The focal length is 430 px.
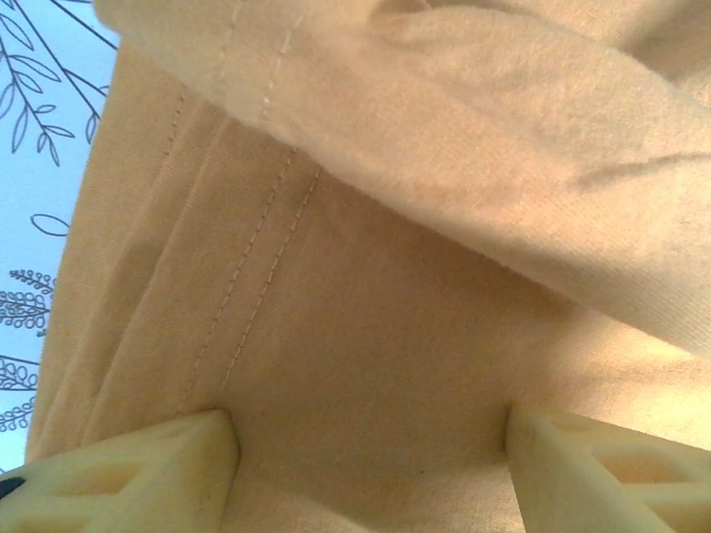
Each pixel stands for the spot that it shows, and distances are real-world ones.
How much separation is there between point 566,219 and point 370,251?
37mm

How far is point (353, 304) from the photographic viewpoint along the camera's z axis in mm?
89

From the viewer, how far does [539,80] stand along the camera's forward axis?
8.0 centimetres

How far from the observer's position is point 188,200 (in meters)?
0.086

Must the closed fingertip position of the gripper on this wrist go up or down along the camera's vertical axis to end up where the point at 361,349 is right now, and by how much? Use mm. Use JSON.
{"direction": "up", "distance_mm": 17}

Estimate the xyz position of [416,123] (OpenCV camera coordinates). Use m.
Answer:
(0.010, -0.025, 0.077)

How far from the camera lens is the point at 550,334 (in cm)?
9.2

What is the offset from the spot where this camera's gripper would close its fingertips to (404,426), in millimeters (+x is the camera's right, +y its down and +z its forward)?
(8, 0, -2)

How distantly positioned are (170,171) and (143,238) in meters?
0.014

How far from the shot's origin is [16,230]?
3.41 inches

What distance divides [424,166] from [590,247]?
34 mm

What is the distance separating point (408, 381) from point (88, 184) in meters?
0.077

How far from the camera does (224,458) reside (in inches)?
3.48

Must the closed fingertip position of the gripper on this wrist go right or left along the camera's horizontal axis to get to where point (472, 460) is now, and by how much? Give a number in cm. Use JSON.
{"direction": "right", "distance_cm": 2.3}

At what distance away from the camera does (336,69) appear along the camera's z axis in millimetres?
76

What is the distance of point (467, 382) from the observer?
0.300 ft

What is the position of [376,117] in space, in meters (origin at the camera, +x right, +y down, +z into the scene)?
(0.003, -0.027, 0.077)

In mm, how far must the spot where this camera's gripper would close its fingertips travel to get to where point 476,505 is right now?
30

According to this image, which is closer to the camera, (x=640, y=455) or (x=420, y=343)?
(x=640, y=455)

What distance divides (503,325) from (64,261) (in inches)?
3.60

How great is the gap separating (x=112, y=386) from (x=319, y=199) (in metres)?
0.056

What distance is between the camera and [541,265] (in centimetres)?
8.1

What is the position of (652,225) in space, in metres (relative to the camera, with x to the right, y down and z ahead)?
(0.054, -0.008, 0.079)
